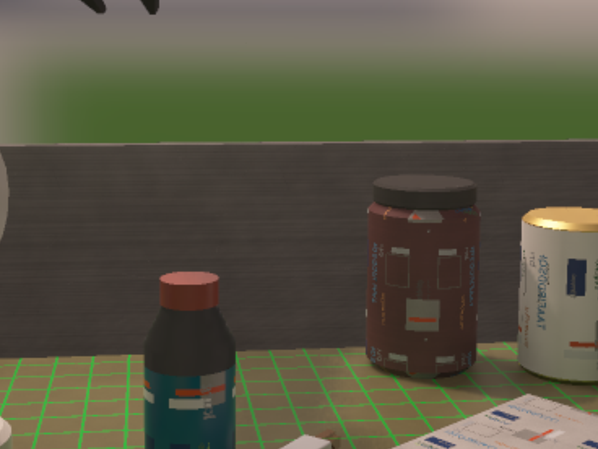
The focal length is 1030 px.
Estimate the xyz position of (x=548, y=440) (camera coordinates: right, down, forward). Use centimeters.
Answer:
(13.3, 11.5, 56.1)

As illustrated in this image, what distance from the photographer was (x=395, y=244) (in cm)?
69.4

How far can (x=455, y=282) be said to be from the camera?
69.6 centimetres

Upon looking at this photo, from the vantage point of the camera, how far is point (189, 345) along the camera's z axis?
1.674 ft

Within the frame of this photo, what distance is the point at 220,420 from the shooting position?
0.522m

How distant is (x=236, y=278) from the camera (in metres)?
1.009

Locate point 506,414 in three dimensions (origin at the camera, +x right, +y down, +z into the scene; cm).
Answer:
(11.8, 10.8, 59.7)

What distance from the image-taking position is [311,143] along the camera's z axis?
0.996 metres

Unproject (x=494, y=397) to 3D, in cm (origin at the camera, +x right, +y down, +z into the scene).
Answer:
(12.7, 11.2, 67.6)

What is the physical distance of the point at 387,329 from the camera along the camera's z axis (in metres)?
0.708

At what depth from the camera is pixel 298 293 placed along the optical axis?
1021 mm

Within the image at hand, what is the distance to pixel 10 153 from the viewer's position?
0.954m
